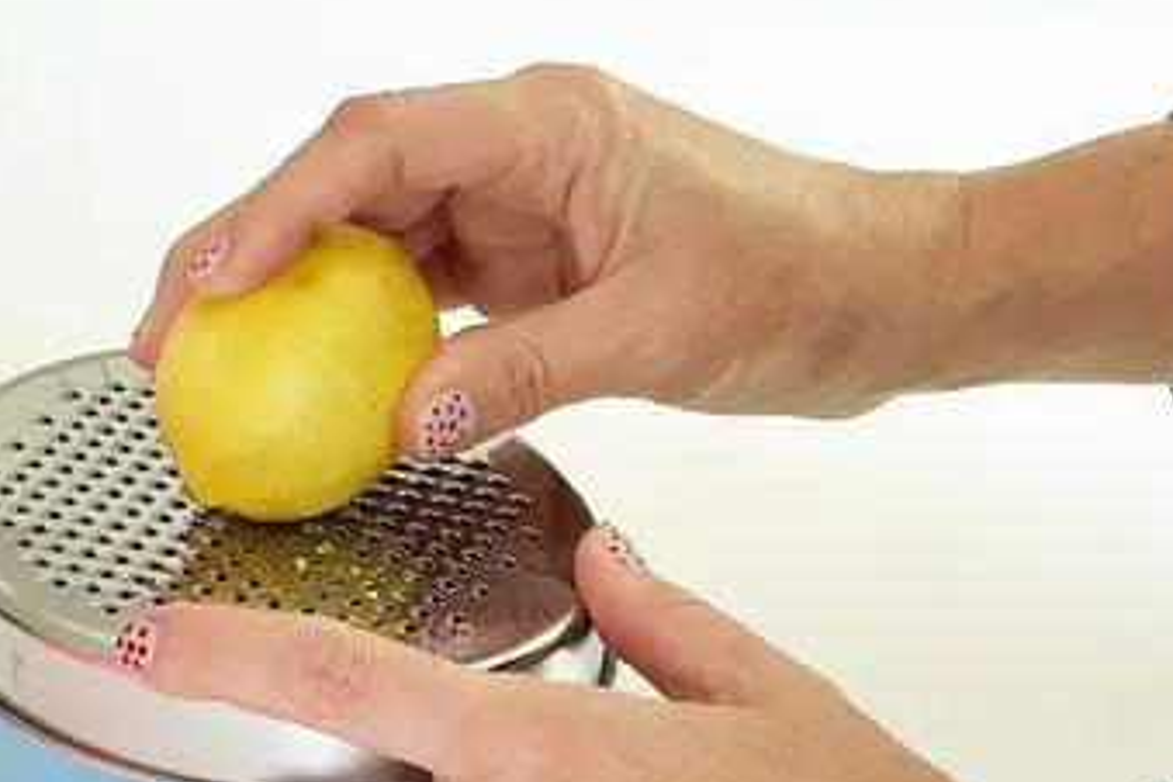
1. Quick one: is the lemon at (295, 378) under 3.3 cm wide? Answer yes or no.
no
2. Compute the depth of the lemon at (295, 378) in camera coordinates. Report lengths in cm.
The lemon at (295, 378) sits about 83 cm away.
